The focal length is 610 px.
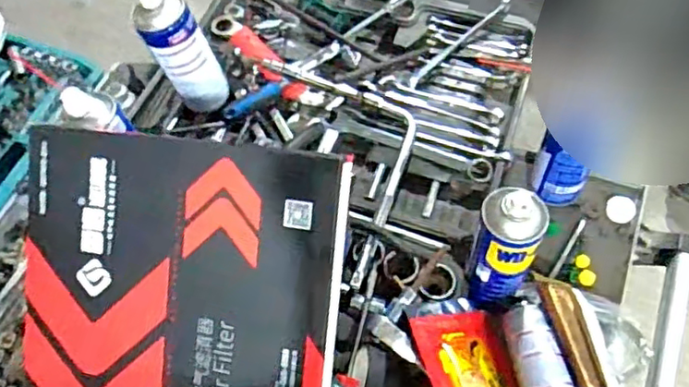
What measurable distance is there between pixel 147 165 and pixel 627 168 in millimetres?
1633

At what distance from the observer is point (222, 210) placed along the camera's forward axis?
53.2 cm

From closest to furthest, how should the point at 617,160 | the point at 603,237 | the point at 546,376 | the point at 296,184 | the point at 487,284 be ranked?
the point at 296,184 < the point at 546,376 < the point at 487,284 < the point at 603,237 < the point at 617,160

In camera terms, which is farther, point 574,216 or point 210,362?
point 574,216

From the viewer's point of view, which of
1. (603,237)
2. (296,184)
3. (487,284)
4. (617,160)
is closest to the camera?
(296,184)

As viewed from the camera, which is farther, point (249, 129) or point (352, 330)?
point (249, 129)

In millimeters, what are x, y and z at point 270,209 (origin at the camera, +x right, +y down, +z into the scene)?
(-63, 14, 520)

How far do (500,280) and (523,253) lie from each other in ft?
0.205

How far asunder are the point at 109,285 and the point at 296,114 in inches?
13.32

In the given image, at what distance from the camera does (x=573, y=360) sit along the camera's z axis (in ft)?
1.972

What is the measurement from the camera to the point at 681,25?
1653 millimetres

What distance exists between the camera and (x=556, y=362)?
1.975ft

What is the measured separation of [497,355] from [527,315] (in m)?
0.064

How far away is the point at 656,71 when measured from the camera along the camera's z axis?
1707 millimetres

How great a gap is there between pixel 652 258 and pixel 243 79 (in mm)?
590

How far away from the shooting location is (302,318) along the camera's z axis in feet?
1.721

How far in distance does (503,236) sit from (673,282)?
0.963 feet

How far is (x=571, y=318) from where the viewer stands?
622mm

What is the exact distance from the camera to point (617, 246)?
2.396 ft

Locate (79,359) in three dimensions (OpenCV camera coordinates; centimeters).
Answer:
(-24.6, 15.5, 56.7)

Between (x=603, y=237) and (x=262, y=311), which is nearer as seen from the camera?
(x=262, y=311)

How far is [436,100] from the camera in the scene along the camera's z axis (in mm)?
815

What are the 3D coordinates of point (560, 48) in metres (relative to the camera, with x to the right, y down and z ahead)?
(0.701, -0.470, 1.968)
